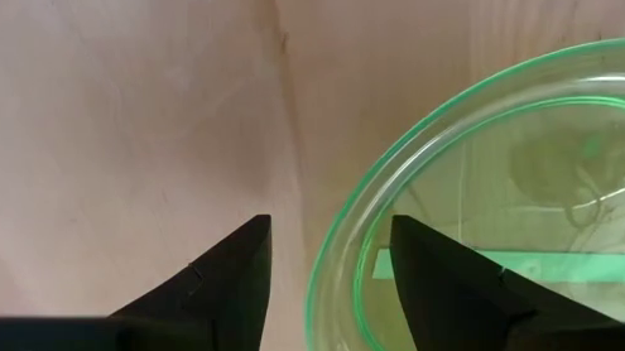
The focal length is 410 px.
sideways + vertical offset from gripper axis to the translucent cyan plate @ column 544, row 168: Right by 6.5 cm / up by 1.2 cm.
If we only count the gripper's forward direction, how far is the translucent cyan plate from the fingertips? 2.0 cm.
